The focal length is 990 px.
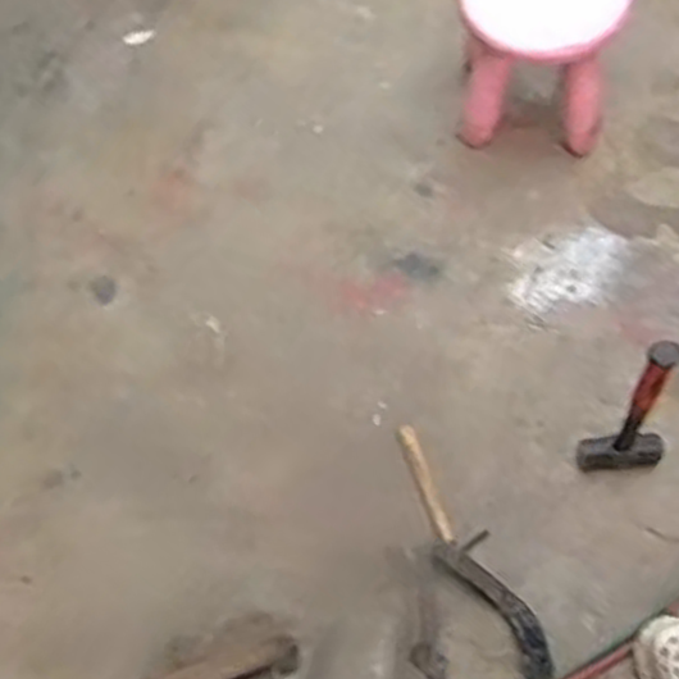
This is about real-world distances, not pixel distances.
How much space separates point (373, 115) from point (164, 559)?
92.9 centimetres

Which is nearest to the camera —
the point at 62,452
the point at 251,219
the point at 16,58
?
the point at 62,452

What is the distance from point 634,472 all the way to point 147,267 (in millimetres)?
910

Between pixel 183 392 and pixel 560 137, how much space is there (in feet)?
2.79

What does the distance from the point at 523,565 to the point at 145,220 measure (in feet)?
3.03

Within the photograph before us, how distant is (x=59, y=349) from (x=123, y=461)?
0.26 metres

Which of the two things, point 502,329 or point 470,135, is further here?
point 470,135

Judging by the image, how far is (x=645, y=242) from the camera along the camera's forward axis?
176.3cm

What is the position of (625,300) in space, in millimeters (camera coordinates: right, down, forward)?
(489, -66, 1711)

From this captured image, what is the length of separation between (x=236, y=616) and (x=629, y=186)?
1.04 metres

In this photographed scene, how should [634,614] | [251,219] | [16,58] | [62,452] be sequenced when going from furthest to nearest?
[16,58] → [251,219] → [62,452] → [634,614]

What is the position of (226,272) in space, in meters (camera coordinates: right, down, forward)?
(-0.201, -0.119, 1.766)

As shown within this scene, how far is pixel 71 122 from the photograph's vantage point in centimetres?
195.5

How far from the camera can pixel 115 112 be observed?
1954 millimetres

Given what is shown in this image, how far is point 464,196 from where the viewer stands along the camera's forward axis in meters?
1.82

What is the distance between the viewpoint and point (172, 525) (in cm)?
154.4

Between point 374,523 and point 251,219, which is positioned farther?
point 251,219

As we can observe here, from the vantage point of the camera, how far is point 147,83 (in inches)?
78.05

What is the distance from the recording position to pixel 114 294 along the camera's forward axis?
177.6 centimetres

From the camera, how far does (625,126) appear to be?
186.6 cm

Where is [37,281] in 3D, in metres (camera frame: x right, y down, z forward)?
(-0.548, -0.105, 1.803)

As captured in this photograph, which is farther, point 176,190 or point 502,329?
point 176,190

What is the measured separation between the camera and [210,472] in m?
1.58
